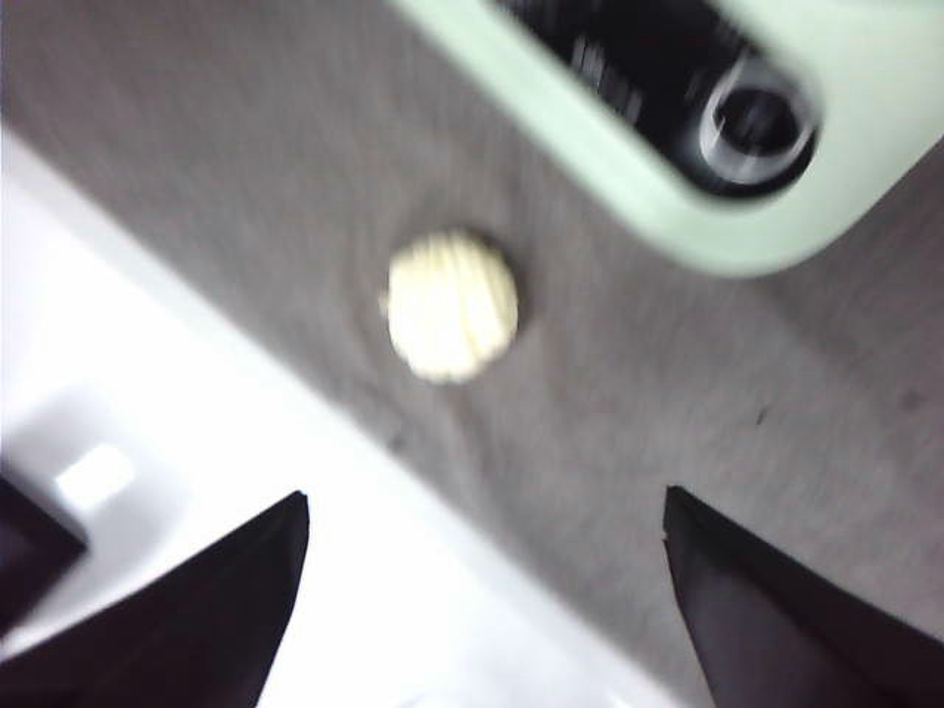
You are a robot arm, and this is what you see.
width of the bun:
5.5 cm
